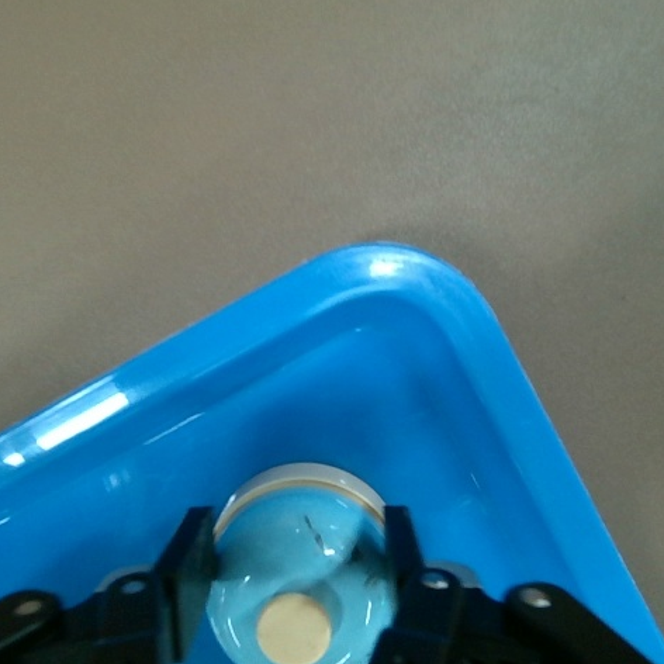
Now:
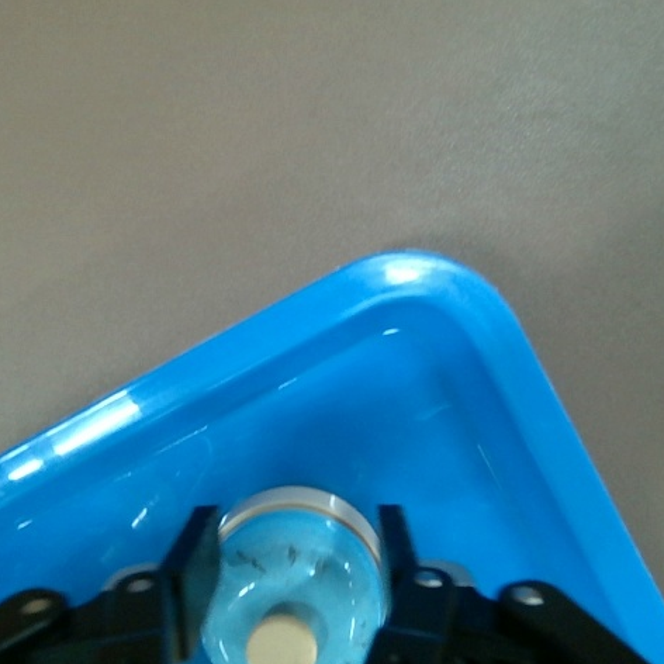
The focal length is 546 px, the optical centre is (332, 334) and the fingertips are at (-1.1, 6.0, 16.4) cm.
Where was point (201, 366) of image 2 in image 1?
[181, 356]
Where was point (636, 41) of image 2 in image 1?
[621, 21]
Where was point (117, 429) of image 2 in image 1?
[102, 419]
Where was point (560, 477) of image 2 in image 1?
[539, 479]
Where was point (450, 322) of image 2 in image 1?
[426, 319]
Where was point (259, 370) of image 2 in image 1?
[240, 362]
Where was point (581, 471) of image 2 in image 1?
[561, 473]
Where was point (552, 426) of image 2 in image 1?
[531, 427]
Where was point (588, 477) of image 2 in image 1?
[569, 479]
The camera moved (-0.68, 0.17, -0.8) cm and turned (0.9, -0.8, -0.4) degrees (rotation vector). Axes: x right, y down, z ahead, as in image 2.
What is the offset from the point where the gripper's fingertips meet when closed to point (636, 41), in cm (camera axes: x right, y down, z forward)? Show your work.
In image 1: (621, 21)
Lens distortion: small
With the camera's turn undone = (621, 21) rotated by (-0.9, 0.8, 0.4) degrees = (630, 32)
Disparity in y = 32 - 41 = -9 px, too small to triangulate
Depth by eye: about 18.3 cm
Right of the camera = (x - centre x) * depth / focal length = (636 - 332) * 18.3 / 546 = 10.2 cm
Down from the camera = (y - centre y) * depth / focal length = (41 - 334) * 18.3 / 546 = -9.8 cm
Offset = (right, down, depth) - fingertips = (10.2, -9.8, 18.3) - (-1.1, 6.0, 16.4) = (11.3, -15.8, 1.9) cm
Between the fingers? no
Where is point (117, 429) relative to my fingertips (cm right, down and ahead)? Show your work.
In image 1: (102, 419)
Lens distortion: small
With the camera's turn undone = (102, 419) rotated by (-0.9, 0.8, 0.4) degrees = (110, 426)
Disparity in x = 110 - 117 = -7 px, too small to triangulate
Depth by eye: about 16.0 cm
Right of the camera = (x - centre x) * depth / focal length = (117 - 332) * 16.0 / 546 = -6.3 cm
Down from the camera = (y - centre y) * depth / focal length = (429 - 334) * 16.0 / 546 = 2.8 cm
Offset = (right, down, depth) - fingertips = (-6.3, 2.8, 16.0) - (-1.1, 6.0, 16.4) = (-5.2, -3.2, -0.4) cm
Between the fingers? no
